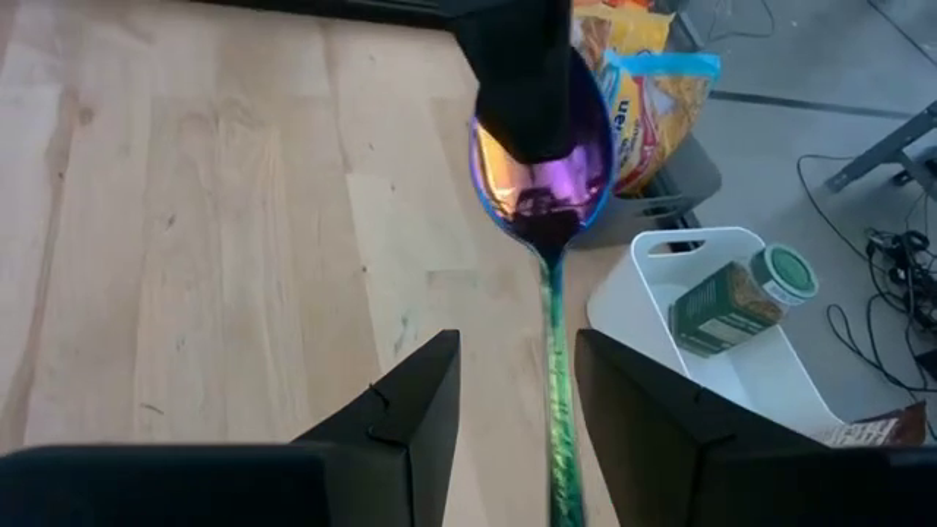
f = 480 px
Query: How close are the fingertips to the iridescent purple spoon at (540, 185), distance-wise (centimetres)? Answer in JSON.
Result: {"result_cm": 3.9}
